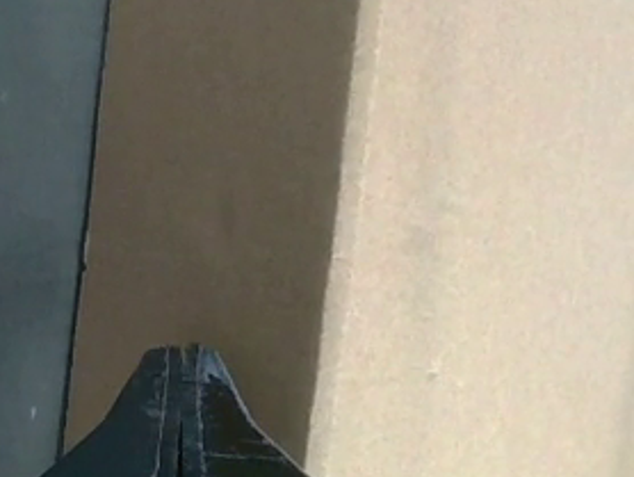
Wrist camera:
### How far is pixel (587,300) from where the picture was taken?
230 mm

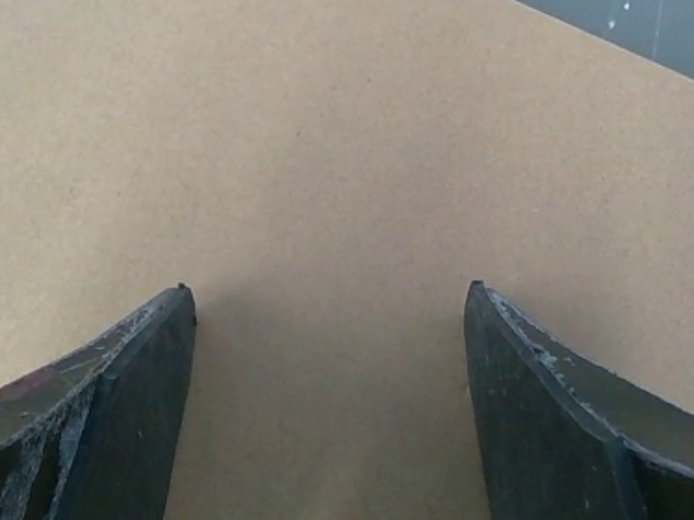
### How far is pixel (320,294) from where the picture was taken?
162 mm

